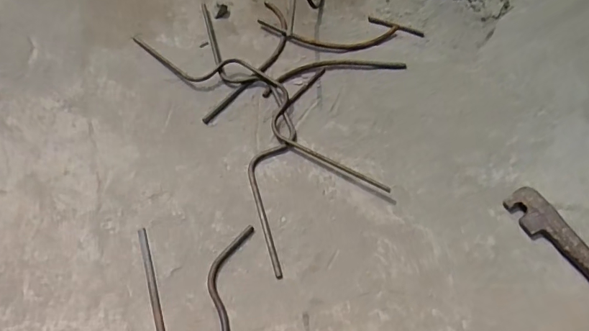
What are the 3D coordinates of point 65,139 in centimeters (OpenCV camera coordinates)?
(-31.3, -3.6, 62.5)

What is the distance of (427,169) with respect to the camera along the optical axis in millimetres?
575

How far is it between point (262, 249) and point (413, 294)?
17.9 cm

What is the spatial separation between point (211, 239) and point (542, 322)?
37.3 cm

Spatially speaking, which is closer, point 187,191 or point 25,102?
point 187,191

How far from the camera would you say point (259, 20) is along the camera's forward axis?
738 millimetres

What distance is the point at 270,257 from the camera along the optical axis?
53.6 centimetres

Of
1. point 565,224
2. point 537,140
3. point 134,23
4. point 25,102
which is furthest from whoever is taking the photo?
point 134,23

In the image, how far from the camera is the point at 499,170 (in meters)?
0.557

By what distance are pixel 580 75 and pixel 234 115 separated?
0.460 meters

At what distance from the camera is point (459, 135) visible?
1.939ft

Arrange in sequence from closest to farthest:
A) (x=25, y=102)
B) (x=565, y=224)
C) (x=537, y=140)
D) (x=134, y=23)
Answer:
(x=565, y=224) → (x=537, y=140) → (x=25, y=102) → (x=134, y=23)

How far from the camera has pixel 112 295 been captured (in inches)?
20.27

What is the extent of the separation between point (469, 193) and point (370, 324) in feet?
0.644

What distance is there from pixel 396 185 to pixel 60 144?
452 mm

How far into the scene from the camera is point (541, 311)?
0.482 m

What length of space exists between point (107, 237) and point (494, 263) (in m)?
0.452

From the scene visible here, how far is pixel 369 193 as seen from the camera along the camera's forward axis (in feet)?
1.887

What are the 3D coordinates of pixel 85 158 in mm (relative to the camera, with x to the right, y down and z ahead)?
(-279, -9, 609)

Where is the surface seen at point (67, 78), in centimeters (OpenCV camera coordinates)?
(-33.7, -13.0, 67.9)

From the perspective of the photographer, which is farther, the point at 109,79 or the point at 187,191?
the point at 109,79

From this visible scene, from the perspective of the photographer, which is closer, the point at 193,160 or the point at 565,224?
the point at 565,224

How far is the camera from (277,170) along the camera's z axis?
1.961 ft
